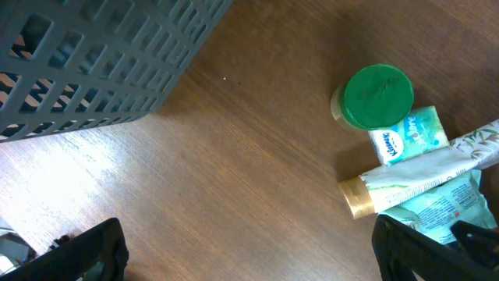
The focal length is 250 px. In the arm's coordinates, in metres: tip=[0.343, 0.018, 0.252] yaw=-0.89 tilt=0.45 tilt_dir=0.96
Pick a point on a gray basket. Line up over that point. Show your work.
Gray basket: pixel (97, 54)
Spot straight below the gripper: (275, 161)
Gap right in the image ~ -0.125 m
Gap up in the image ~ 0.095 m
Image right, in the arm's axes = (cos(yaw), sin(yaw)) = (cos(-0.89), sin(-0.89)) = (0.629, -0.777)
Image up, in the arm's axes = (-sin(yaw), cos(yaw)) = (0.777, 0.629)
Move = gap right * image right + gap up * image up = -0.125 * (0.629, -0.777) + 0.095 * (0.777, 0.629) = (-0.005, 0.157) m
Goal = tip + move = (0.343, 0.018) + (-0.005, 0.157) = (0.338, 0.175) m
Length of the move = sqrt((-0.005)**2 + 0.157**2) = 0.157 m
Lined up to begin with (within 0.02 m)? 0.157 >= 0.02, so no
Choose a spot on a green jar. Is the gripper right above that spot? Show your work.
Green jar: pixel (371, 101)
Spot straight below the gripper: (275, 161)
Gap right in the image ~ 0.099 m
Gap up in the image ~ 0.071 m
Image right, in the arm's axes = (cos(yaw), sin(yaw)) = (cos(-0.89), sin(-0.89)) = (0.629, -0.777)
Image up, in the arm's axes = (-sin(yaw), cos(yaw)) = (0.777, 0.629)
Move = gap right * image right + gap up * image up = 0.099 * (0.629, -0.777) + 0.071 * (0.777, 0.629) = (0.117, -0.032) m
Goal = tip + move = (0.343, 0.018) + (0.117, -0.032) = (0.460, -0.014) m
Length of the move = sqrt(0.117**2 + (-0.032)**2) = 0.121 m
Lined up (within 0.02 m)? 0.121 >= 0.02, so no
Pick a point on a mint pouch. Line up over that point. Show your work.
Mint pouch: pixel (415, 136)
Spot straight below the gripper: (275, 161)
Gap right in the image ~ 0.165 m
Gap up in the image ~ 0.036 m
Image right, in the arm's axes = (cos(yaw), sin(yaw)) = (cos(-0.89), sin(-0.89)) = (0.629, -0.777)
Image up, in the arm's axes = (-sin(yaw), cos(yaw)) = (0.777, 0.629)
Move = gap right * image right + gap up * image up = 0.165 * (0.629, -0.777) + 0.036 * (0.777, 0.629) = (0.132, -0.106) m
Goal = tip + move = (0.343, 0.018) + (0.132, -0.106) = (0.475, -0.088) m
Length of the move = sqrt(0.132**2 + (-0.106)**2) = 0.169 m
Lined up to begin with (within 0.02 m)? 0.169 >= 0.02, so no
